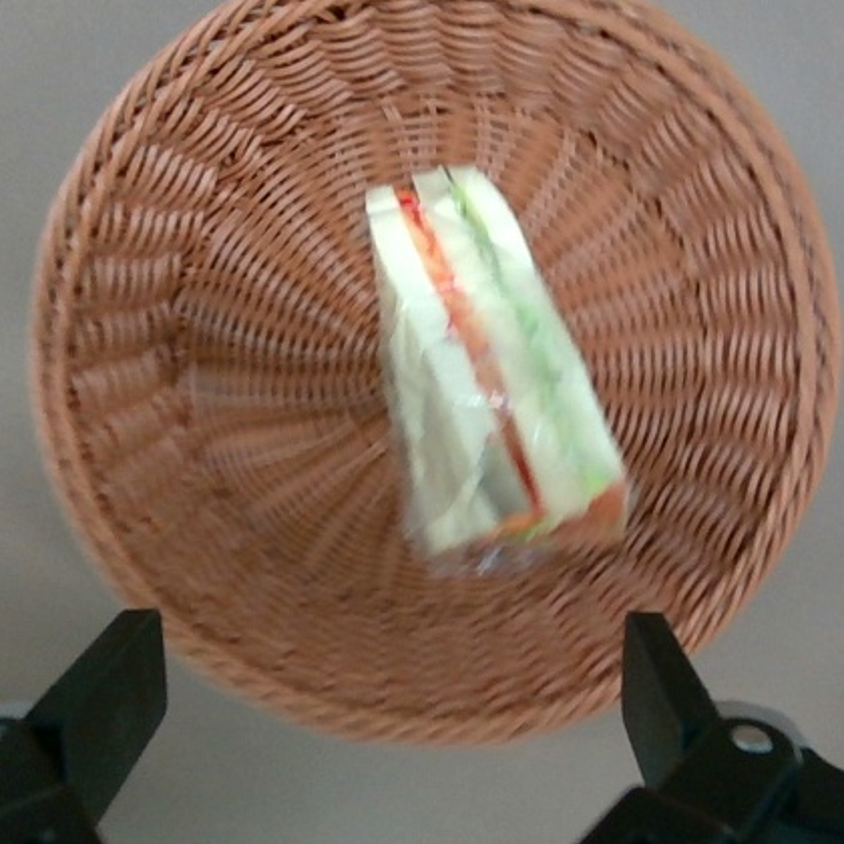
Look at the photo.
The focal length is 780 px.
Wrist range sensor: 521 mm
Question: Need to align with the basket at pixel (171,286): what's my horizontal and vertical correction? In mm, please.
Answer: left by 103, up by 62

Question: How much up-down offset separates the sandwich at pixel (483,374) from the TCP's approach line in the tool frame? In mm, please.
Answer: up by 41

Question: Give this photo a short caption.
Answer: Wrapped sandwich in a wicker basket

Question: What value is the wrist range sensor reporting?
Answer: 521 mm

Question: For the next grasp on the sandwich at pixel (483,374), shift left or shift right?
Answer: right

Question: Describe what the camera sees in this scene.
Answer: A round, woven brown basket sits on a plain grey surface, seen from above. Inside it is a sandwich in clear wrapping, with white bread and red and green layers. Two black gripper fingers show at the bottom corners of the view.

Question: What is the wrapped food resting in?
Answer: The wrapped sandwich is resting in a round woven basket.

